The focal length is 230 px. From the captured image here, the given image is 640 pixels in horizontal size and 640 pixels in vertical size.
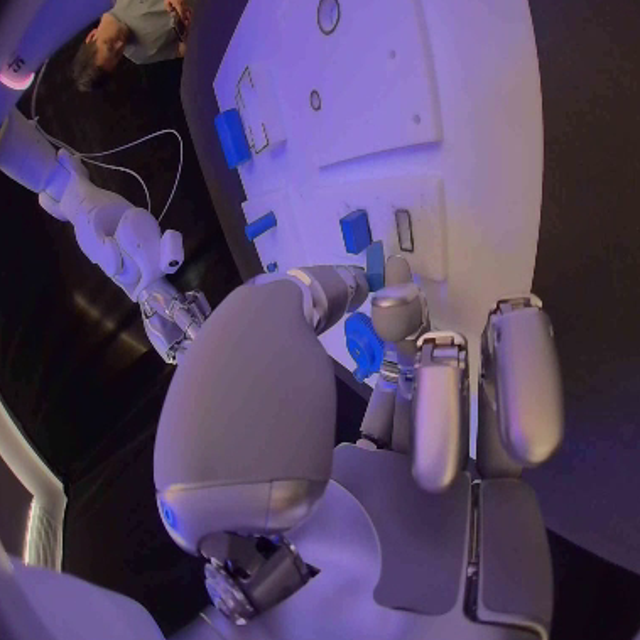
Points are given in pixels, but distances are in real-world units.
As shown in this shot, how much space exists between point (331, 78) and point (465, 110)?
8.9 centimetres

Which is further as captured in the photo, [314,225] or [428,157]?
[314,225]

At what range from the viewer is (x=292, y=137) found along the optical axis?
187 millimetres

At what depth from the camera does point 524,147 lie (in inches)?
2.50

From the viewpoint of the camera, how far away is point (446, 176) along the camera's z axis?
0.335 ft

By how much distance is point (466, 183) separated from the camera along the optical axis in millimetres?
95

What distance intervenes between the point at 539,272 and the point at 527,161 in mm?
47

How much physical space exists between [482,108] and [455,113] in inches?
0.56

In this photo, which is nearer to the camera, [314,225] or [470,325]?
[470,325]

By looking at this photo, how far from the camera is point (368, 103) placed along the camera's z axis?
109 mm

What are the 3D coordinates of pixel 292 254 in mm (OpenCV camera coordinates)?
(-34, -66, 282)

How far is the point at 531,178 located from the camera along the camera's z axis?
6.7 centimetres

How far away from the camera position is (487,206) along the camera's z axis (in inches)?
3.60

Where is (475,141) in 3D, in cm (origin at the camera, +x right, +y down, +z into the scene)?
(7.3, -7.0, 8.1)

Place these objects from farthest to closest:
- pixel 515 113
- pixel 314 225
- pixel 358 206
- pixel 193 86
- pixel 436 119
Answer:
pixel 193 86, pixel 314 225, pixel 358 206, pixel 436 119, pixel 515 113

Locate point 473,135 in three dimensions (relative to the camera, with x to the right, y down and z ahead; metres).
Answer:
(0.072, -0.072, 0.080)

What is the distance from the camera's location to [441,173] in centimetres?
10.4

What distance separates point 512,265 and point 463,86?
79 millimetres

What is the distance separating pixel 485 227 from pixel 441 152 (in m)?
0.04

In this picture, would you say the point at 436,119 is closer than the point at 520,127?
No

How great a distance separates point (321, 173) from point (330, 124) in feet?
0.14

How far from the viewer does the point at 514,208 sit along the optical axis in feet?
0.26

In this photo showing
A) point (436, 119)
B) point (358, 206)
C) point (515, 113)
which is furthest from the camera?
point (358, 206)
